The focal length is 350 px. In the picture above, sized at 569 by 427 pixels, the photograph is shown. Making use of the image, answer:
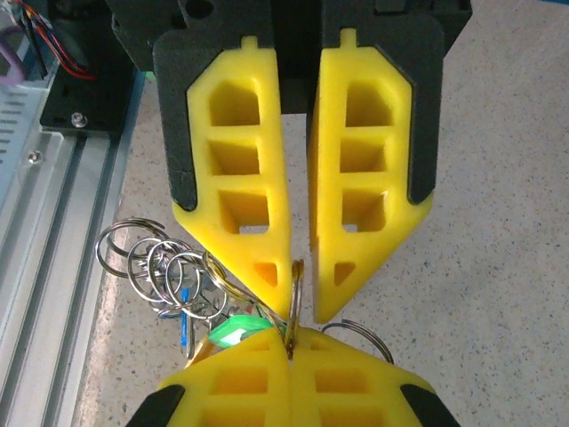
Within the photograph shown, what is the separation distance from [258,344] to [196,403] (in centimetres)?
2.4

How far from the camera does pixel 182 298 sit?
10.45 inches

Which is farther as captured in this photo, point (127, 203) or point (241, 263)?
point (127, 203)

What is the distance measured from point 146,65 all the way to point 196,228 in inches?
2.31

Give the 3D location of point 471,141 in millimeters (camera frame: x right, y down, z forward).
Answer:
(215, -87, 401)

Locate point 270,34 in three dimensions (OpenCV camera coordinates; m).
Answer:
(-0.003, -0.040, 0.076)

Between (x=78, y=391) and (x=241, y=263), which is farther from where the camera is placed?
(x=78, y=391)

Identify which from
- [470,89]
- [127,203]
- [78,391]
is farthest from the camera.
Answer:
[470,89]

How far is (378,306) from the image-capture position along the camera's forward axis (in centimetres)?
29.9

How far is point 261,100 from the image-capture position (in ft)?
0.250

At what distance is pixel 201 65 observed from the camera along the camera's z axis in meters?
0.075

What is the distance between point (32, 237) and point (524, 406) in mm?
423

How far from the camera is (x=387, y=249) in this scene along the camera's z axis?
0.080 metres

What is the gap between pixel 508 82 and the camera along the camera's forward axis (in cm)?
45.9

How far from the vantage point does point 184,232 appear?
0.982 ft

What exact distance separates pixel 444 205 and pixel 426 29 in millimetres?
313

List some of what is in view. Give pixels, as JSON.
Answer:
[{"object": "thin keyring", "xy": [294, 294]}]

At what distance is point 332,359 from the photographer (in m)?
0.072
